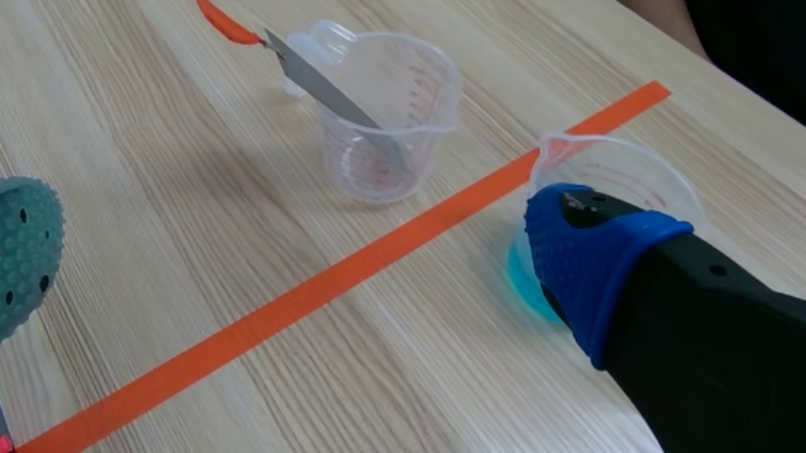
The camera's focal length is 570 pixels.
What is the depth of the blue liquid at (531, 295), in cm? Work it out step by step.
Actual size ~ 4.5 cm
Edge pixels: (507, 257), (547, 319)
Size in the image = sqrt((547 - 507)**2 + (319 - 257)**2) = 74 px
Depth = focal length * actual size / size in the image = 570 * 4.5 / 74 = 34.7 cm
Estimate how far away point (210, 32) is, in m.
0.50
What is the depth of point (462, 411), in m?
0.32
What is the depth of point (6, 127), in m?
0.43
